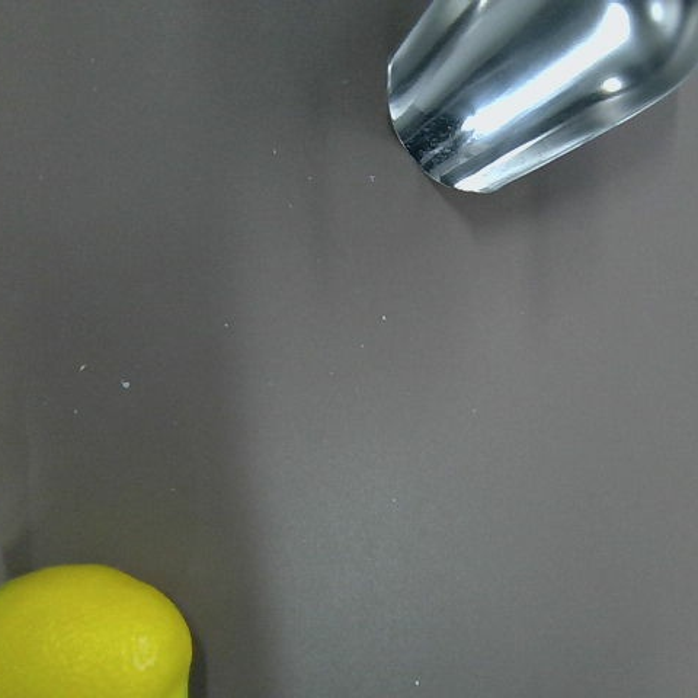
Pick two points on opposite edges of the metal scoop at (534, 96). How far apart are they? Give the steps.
Real size: about 11.7 cm
Edge pixels: (387, 96), (665, 96)
Size in pixels = 665 - 387 = 278 px
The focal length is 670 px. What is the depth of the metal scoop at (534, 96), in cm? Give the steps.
Distance from the camera = focal length * real size / size in pixels = 670 * 11.7 / 278 = 28.2 cm
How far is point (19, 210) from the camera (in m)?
0.29
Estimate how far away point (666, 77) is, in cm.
28.1
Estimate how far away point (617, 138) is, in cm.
31.5
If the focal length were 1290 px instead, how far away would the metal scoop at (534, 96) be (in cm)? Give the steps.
Distance from the camera = focal length * real size / size in pixels = 1290 * 11.7 / 278 = 54.3 cm
